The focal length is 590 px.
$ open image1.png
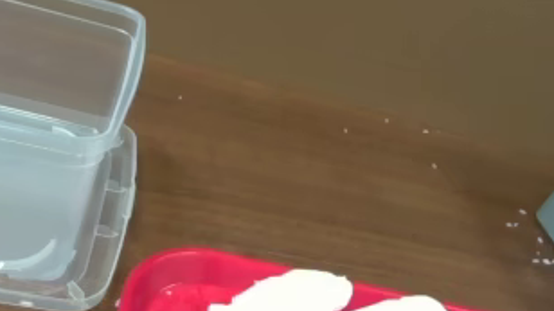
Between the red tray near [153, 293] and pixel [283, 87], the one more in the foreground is the red tray near [153, 293].
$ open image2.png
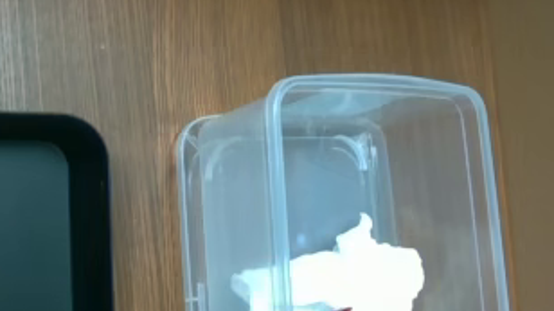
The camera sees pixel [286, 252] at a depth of 30.1 centimetres.
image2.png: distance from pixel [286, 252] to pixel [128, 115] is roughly 14.0 centimetres
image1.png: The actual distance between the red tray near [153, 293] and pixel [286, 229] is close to 12.9 centimetres.
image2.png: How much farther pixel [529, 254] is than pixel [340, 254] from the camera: 16.4 centimetres.
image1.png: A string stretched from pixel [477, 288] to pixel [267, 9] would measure 32.5 centimetres.
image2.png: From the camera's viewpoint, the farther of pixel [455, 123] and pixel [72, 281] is pixel [455, 123].
